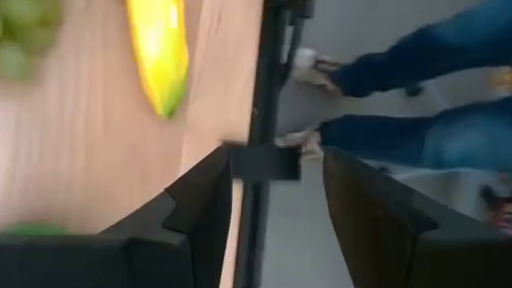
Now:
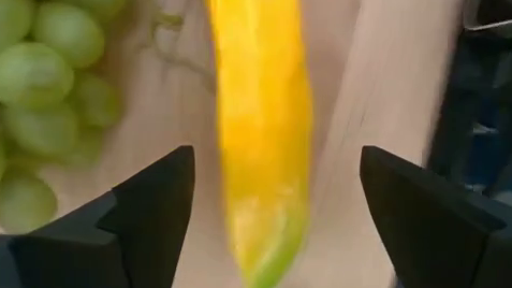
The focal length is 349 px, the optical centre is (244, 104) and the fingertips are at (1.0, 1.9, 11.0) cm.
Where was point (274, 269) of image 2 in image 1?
[174, 95]
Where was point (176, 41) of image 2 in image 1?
out of view
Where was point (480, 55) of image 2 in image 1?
out of view
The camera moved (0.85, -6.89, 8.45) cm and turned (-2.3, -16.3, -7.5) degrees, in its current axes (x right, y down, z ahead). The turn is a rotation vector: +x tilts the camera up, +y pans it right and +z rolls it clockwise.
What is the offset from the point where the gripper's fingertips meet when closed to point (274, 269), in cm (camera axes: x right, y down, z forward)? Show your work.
In image 1: (174, 95)
Lens distortion: small
Without the rotation = (174, 95) rotated by (2.3, 16.3, 7.5) degrees = (277, 79)
Disparity in y = 79 - 269 = -190 px
Pixels from centre = 79 - 104 = -25 px
Depth = (focal length * move down - pixels from centre * move ahead) / disparity = (349 * (-6.89) - (-25) * 8.45) / (-190) = (-2404.61 - (-211.25)) / (-190) = -2193.36 / (-190) = 11.5 cm
Right of the camera = (x - centre x) * depth / focal length = (274 - 244) * 11.5 / 349 = 1.0 cm
Down from the camera = (y - centre y) * depth / focal length = (269 - 104) * 11.5 / 349 = 5.4 cm
Offset = (right, down, depth) - fingertips = (1.0, 5.4, 11.5) - (1.0, 1.9, 11.0) = (0.0, 3.5, 0.5) cm
Between the fingers? no
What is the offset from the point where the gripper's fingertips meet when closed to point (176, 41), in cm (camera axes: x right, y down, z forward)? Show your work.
In image 1: out of view, so can't triangulate
Depth ~ 13.2 cm
Right of the camera = (x - centre x) * depth / focal length = (176 - 244) * 13.2 / 349 = -2.6 cm
Down from the camera = (y - centre y) * depth / focal length = (41 - 104) * 13.2 / 349 = -2.4 cm
Offset = (right, down, depth) - fingertips = (-2.6, -2.4, 13.2) - (1.0, 1.9, 11.0) = (-3.6, -4.3, 2.2) cm
Between the fingers? no
